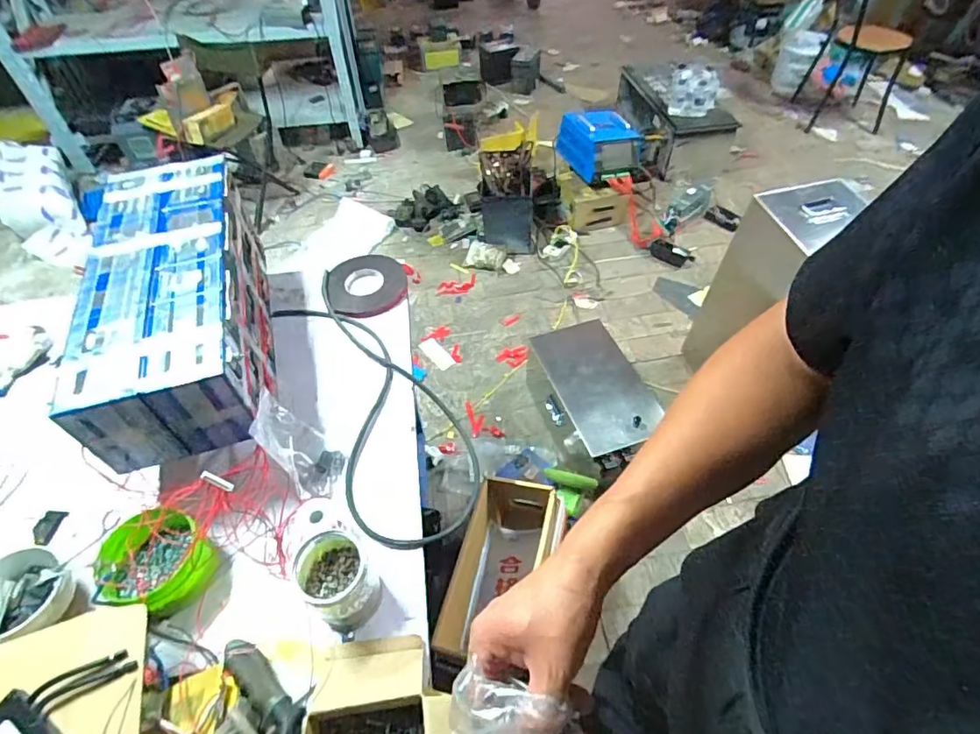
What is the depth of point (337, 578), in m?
0.595
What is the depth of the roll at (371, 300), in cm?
105.5
